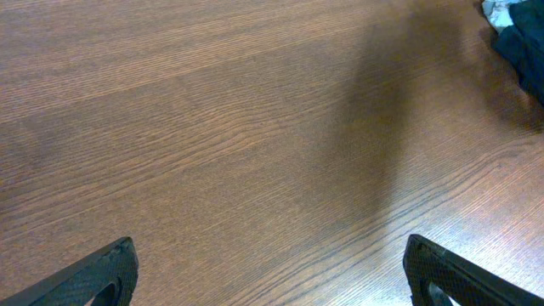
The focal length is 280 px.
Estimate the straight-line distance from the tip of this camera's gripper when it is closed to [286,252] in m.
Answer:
0.20

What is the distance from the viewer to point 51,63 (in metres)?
0.28

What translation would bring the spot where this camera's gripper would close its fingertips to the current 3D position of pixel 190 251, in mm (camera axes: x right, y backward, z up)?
(-76, -163, -58)

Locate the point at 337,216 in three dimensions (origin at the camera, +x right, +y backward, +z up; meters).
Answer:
(0.072, -0.309, -0.070)

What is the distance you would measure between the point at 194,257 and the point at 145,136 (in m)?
0.13

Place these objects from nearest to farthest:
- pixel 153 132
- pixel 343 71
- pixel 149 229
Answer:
pixel 149 229
pixel 153 132
pixel 343 71

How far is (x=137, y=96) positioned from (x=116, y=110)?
0.085ft

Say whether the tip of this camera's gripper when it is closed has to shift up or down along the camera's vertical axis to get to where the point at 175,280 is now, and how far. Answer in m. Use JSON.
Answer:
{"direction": "down", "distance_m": 0.080}

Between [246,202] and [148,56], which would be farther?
[148,56]

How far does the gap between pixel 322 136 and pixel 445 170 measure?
18.3 centimetres

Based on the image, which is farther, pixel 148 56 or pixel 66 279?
pixel 148 56

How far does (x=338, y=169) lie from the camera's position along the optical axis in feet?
1.08

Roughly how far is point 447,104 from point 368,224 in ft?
0.78

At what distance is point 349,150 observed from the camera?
34.0 cm

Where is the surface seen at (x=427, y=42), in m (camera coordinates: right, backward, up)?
(0.251, -0.447, 0.182)

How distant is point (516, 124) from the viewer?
442mm

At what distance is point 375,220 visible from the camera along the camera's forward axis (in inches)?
12.58

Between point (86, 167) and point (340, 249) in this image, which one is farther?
point (340, 249)

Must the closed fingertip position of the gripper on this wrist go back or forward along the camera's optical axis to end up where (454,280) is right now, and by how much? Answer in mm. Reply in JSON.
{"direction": "back", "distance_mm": 25}

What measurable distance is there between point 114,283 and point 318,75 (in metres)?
0.33

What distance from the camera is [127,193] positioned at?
0.26m

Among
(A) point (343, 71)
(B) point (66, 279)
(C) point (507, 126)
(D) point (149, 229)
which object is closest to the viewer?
(B) point (66, 279)

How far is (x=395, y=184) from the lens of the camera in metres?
0.34

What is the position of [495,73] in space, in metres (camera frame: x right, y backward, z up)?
(0.382, -0.470, 0.138)

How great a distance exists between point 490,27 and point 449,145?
0.984 feet

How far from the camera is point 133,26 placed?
1.028ft

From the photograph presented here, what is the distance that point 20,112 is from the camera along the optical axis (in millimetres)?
256
